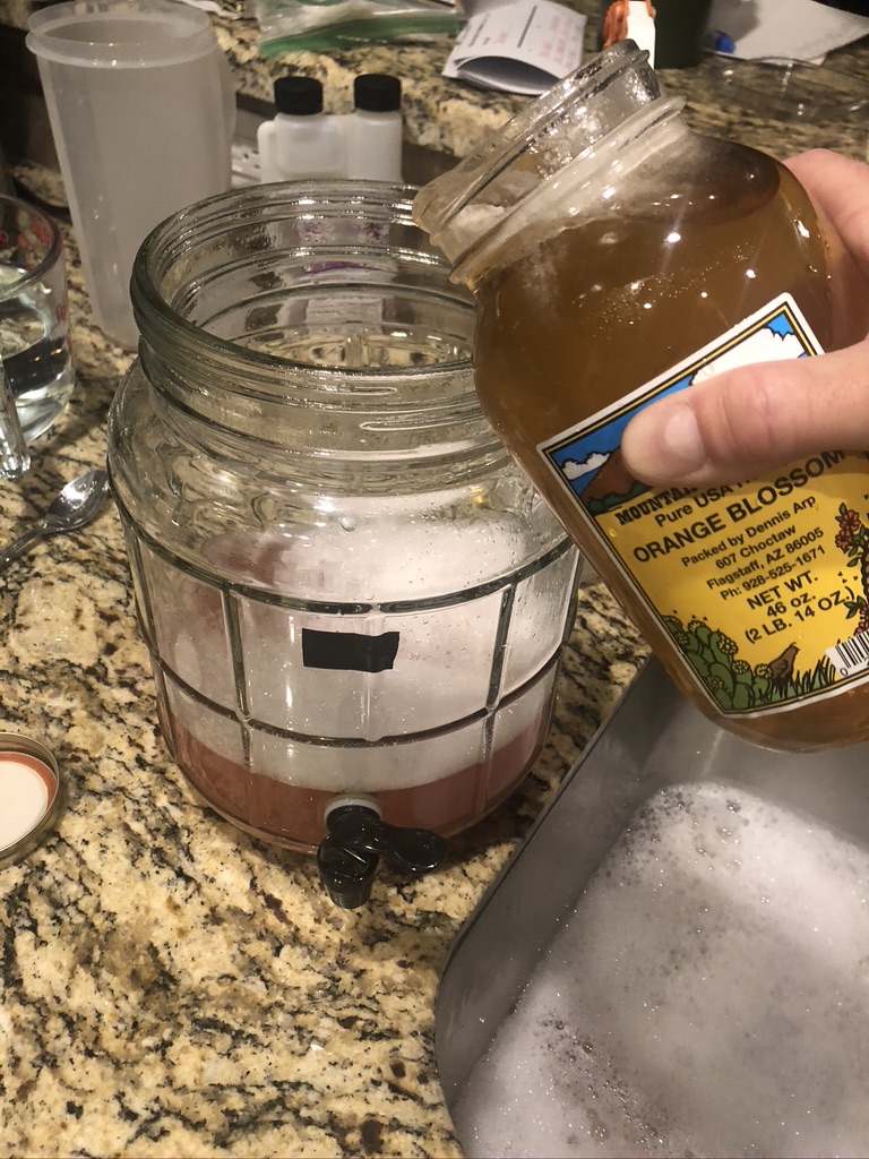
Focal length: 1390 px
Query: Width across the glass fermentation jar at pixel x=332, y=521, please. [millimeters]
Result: I'd put it at 154 mm.
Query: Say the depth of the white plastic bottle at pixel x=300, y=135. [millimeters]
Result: The white plastic bottle at pixel x=300, y=135 sits about 786 mm away.
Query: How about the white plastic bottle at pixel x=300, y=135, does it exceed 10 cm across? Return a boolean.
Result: False
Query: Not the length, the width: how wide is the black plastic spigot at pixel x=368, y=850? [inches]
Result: I'd estimate 1.8 in.
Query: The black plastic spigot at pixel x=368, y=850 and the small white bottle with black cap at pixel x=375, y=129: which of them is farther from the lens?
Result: The farther one is the small white bottle with black cap.
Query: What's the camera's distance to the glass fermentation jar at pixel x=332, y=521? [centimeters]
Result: Approximately 51.4 cm.
